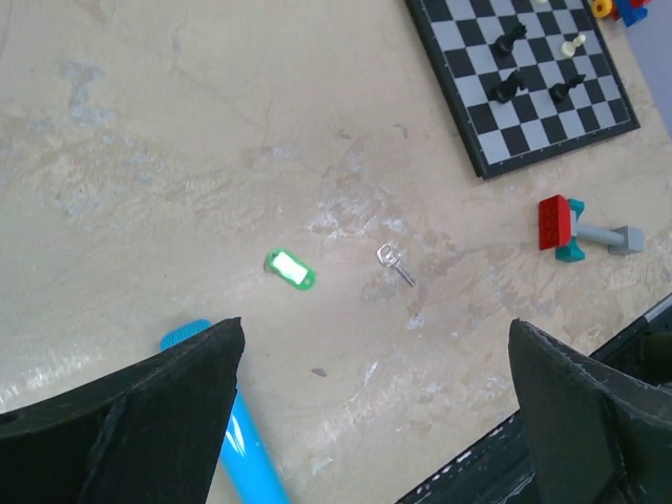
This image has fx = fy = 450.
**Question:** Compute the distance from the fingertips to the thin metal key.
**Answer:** ~31.6 centimeters.

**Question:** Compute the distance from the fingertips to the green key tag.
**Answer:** ~28.1 centimeters.

